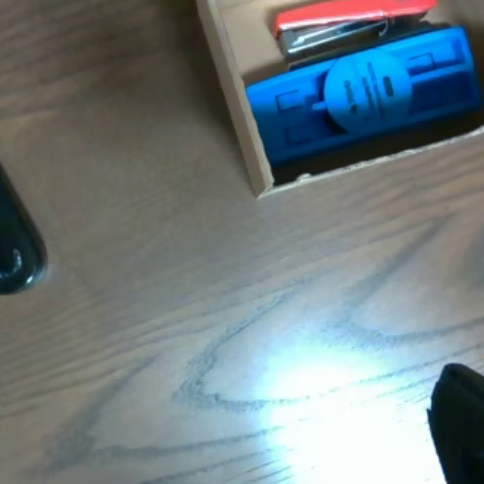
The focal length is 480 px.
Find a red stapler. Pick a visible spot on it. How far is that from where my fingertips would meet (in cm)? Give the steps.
Where the fingertips would meet: at (203, 389), depth ≈ 9.5 cm
Red stapler: at (326, 24), depth ≈ 30.2 cm
Ahead = object depth - fingertip depth = 30.2 - 9.5 = 20.7 cm
Right of the fingertips ≈ 7.6 cm
Down from the fingertips ≈ -16.0 cm
Total distance = √(ahead² + right² + down²) = √(20.7² + 7.6² + (-16.0)²) = 27.2 cm
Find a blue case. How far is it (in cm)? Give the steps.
Location: (401, 84)
Edge pixels: (354, 54), (376, 133)
Apparent size = √((376 - 354)² + (133 - 54)²) = 82 px
Actual size ≈ 5.0 cm
Distance from the camera = focal length × actual size / apparent size = 480 × 5.0 / 82 = 29.3 cm
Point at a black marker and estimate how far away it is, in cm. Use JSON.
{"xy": [8, 259], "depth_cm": 31.1}
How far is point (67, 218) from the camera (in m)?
0.329
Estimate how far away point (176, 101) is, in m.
0.326
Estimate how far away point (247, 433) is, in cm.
32.2
